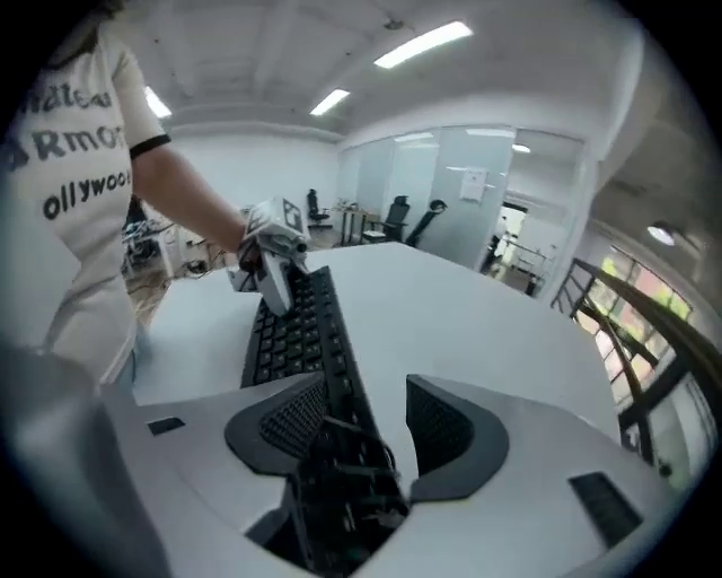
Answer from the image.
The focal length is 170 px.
Looking at this photo, is the spot at pixel (495, 285) or the spot at pixel (398, 347) farther from where the picture was taken?
Options: the spot at pixel (495, 285) | the spot at pixel (398, 347)
the spot at pixel (495, 285)
Looking at this photo, is the spot at pixel (403, 248) or the spot at pixel (465, 207) farther from where the picture was taken?
Options: the spot at pixel (465, 207) | the spot at pixel (403, 248)
the spot at pixel (465, 207)
Looking at this photo, is the spot at pixel (482, 198) or the spot at pixel (275, 151) farther from where the picture was taken?
Options: the spot at pixel (275, 151) | the spot at pixel (482, 198)
the spot at pixel (275, 151)
What's the camera's distance to the spot at pixel (269, 146)?
Options: 362 centimetres | 637 centimetres | 206 centimetres
362 centimetres
What's the spatial distance between the spot at pixel (398, 347) and the spot at pixel (465, 207)?
Options: 278 centimetres | 141 centimetres
278 centimetres
